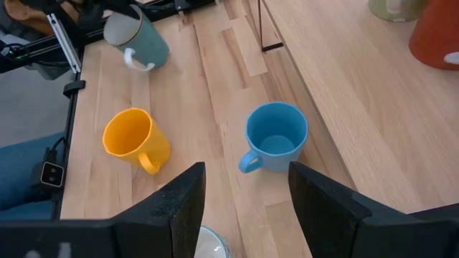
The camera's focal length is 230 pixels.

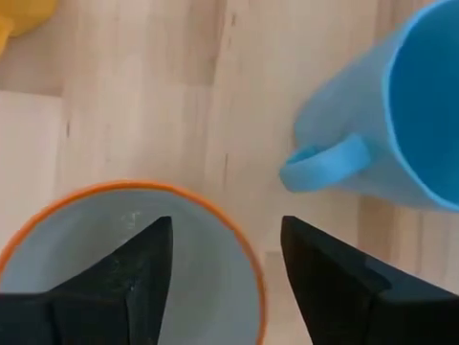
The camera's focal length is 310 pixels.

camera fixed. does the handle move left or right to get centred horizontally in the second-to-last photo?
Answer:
Right
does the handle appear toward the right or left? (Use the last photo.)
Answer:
Right
